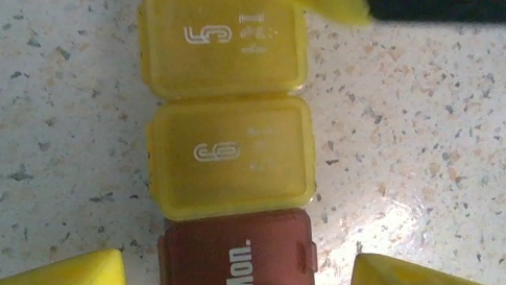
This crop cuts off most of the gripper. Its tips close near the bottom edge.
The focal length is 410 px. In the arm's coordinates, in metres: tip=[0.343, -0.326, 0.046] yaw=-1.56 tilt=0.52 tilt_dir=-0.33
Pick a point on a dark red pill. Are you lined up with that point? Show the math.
Dark red pill: pixel (237, 267)
Going straight down, the gripper lands at: (230, 261)
Gap right in the image ≈ 0.002 m
Gap up in the image ≈ -0.002 m
Image right, in the arm's axes = (cos(yaw), sin(yaw)) = (cos(-1.56), sin(-1.56)) = (0.011, -1.000)
Image up, in the arm's axes = (-sin(yaw), cos(yaw)) = (1.000, 0.011)
Move = gap right × image right + gap up × image up = 0.002 × (0.011, -1.000) + (-0.002) × (1.000, 0.011) = (-0.002, -0.002) m
Target = tip + move = (0.343, -0.326) + (-0.002, -0.002) = (0.341, -0.328) m
Length of the move = √((-0.002)² + (-0.002)²) = 0.003 m
Lined up (within 0.02 m)? 0.003 < 0.02, so yes
